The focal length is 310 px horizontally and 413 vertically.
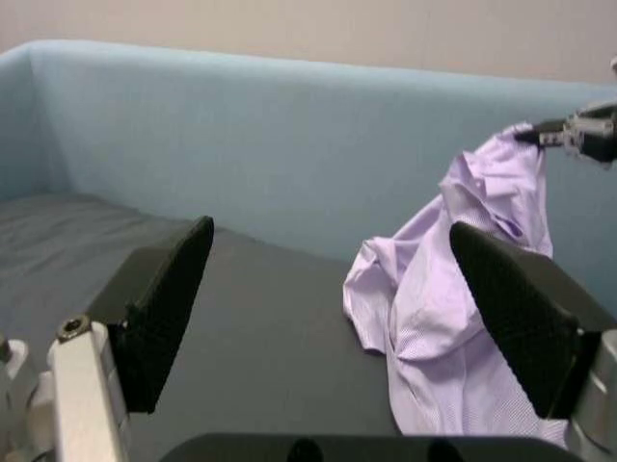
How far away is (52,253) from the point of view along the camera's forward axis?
2.212 ft

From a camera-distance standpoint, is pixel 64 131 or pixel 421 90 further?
pixel 64 131

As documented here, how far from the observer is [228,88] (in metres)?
0.815

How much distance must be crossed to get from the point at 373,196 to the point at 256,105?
349mm

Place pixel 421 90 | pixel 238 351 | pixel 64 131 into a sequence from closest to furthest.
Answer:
pixel 238 351 < pixel 421 90 < pixel 64 131

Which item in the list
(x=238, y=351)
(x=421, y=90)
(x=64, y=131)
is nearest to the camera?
(x=238, y=351)

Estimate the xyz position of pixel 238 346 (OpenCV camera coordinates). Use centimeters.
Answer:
(-10.6, 13.4, 49.6)

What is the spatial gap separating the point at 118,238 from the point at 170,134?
0.878ft

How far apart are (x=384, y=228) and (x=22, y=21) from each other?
1.207m

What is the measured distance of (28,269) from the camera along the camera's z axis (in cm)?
62.3

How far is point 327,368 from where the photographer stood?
0.470 meters

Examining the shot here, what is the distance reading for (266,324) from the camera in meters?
0.536

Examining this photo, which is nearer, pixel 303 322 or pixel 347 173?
pixel 303 322

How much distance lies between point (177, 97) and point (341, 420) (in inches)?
29.76

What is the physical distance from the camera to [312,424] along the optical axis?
0.402m

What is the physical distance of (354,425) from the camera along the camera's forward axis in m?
0.404

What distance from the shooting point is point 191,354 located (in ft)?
1.558

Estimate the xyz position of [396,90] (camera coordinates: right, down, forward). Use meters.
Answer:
(0.211, -0.247, 0.722)

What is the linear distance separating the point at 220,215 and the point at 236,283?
0.331m

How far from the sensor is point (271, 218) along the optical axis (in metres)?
0.889

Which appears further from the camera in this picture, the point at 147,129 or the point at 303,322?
the point at 147,129

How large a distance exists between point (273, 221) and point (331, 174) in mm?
198

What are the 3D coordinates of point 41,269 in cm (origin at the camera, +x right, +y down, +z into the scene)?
(-53.1, 5.4, 62.5)
